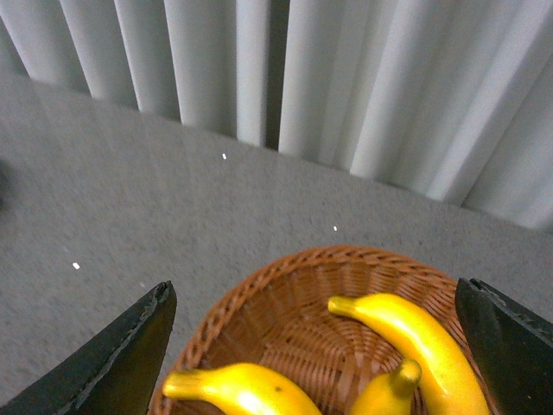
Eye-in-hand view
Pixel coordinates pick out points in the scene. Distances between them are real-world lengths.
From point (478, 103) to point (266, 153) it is 0.282 meters.
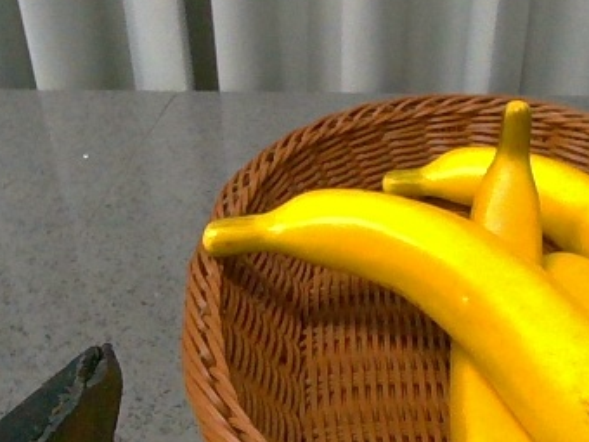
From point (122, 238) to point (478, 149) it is 0.223 meters.
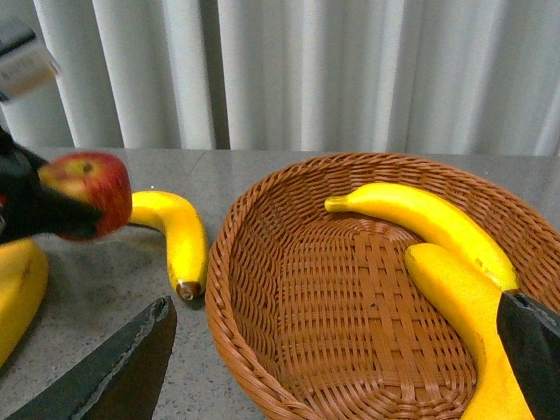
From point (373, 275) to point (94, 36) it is 0.552 meters.
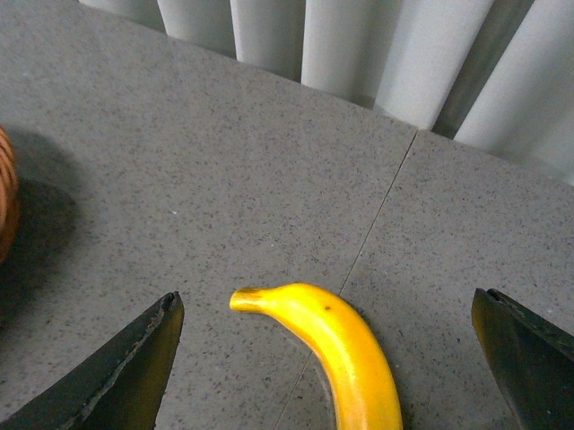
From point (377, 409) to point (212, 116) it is 0.302 meters.
